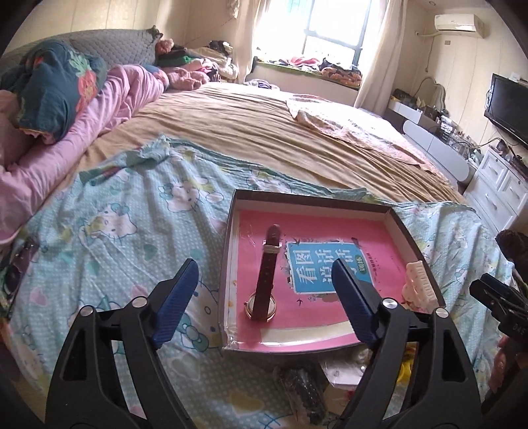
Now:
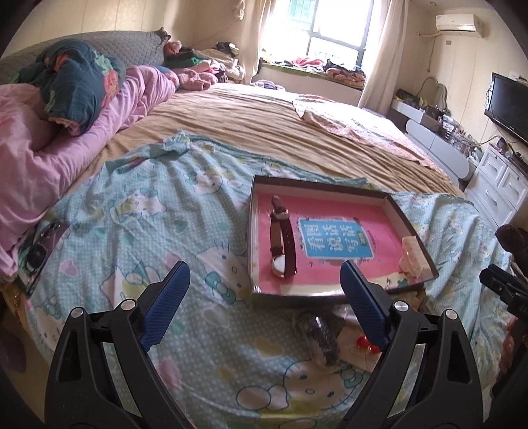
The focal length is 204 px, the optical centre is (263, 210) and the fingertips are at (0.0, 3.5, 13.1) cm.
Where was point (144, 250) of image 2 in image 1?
[109, 282]
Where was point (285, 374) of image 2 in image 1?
out of view
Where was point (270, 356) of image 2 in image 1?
[246, 413]
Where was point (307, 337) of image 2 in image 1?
[289, 392]
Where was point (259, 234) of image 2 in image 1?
[239, 265]
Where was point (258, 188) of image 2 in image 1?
[240, 205]
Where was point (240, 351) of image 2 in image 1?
[212, 407]
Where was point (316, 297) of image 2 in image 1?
[303, 347]
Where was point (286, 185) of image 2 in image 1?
[274, 201]
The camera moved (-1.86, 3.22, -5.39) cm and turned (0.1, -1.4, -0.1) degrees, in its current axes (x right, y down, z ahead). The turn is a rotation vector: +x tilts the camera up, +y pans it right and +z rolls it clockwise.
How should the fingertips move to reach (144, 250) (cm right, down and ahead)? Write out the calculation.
Same point in image 1: (109, 282)
Lens distortion: too large to triangulate
Depth by eye ≈ 24.2 cm
Right of the camera ≈ -16.5 cm
Down from the camera ≈ 5.5 cm
From the fingertips = (right, down, depth) − fingertips = (-16.5, 5.5, 24.2) − (0.0, 3.5, 13.1) = (-16.5, 2.0, 11.1) cm
Is that point where the fingertips would close? no
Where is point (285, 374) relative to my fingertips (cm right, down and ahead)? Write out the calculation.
Same point in image 1: out of view, so can't triangulate
Depth by eye ≈ 14.7 cm
Right of the camera ≈ 2.1 cm
Down from the camera ≈ 15.6 cm
From the fingertips = (right, down, depth) − fingertips = (2.1, 15.6, 14.7) − (0.0, 3.5, 13.1) = (2.1, 12.1, 1.6) cm
Is that point where the fingertips would close? no
